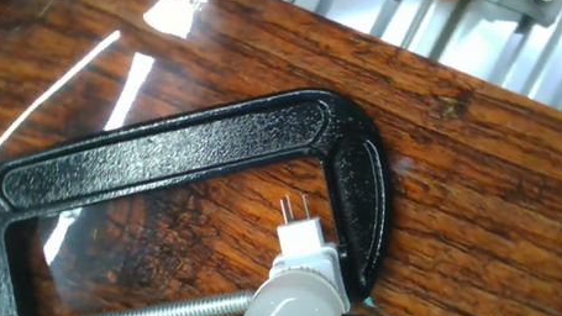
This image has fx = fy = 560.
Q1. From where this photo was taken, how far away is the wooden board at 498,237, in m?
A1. 0.347 m

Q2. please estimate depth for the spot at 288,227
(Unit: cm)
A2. 35.5 cm

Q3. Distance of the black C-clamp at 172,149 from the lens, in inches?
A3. 14.6 in

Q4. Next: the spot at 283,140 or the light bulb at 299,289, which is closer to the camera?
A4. the light bulb at 299,289

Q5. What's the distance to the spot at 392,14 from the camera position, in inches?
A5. 14.1 in

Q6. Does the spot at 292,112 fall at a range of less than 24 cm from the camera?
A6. no

